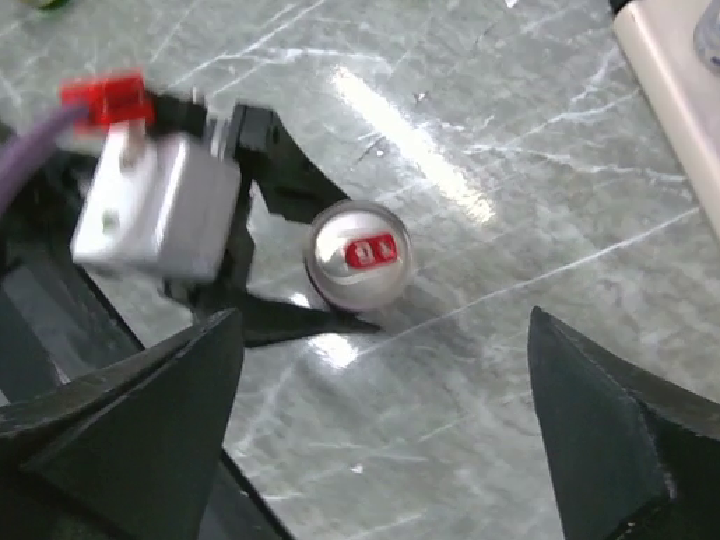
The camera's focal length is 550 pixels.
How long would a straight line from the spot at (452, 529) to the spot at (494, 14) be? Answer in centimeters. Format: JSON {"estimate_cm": 39}
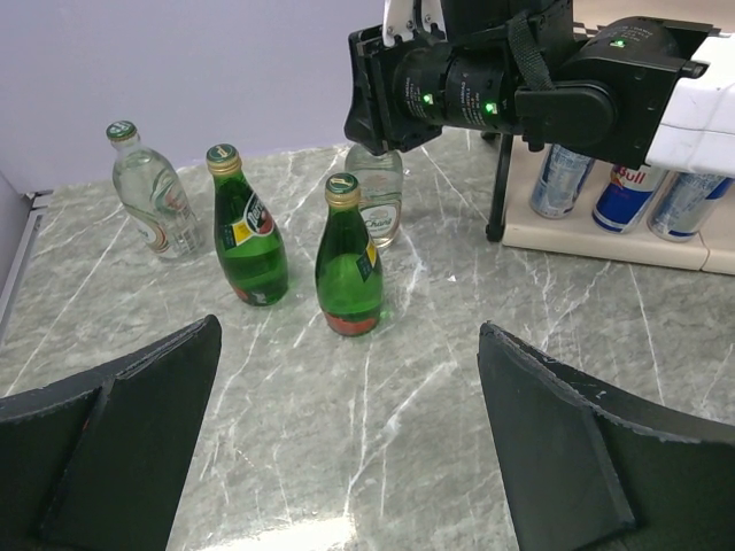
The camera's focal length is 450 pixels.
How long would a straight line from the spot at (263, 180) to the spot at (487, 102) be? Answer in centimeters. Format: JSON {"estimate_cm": 42}
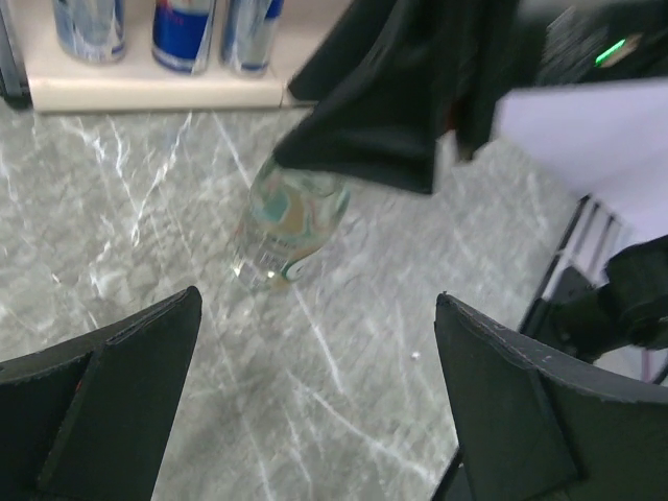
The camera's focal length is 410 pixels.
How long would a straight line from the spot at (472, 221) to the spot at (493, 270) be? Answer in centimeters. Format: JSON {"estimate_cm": 7}
